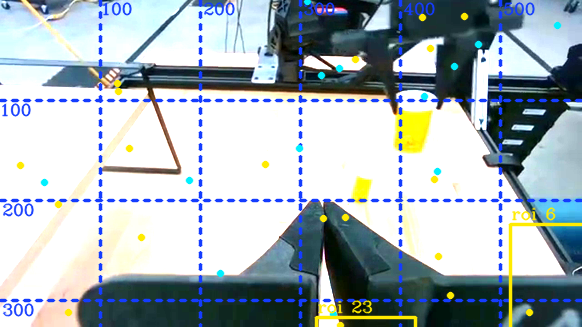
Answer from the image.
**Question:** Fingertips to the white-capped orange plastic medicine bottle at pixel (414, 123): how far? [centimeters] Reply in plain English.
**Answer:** Distance from the fingertips to the white-capped orange plastic medicine bottle at pixel (414, 123): 27.9 cm.

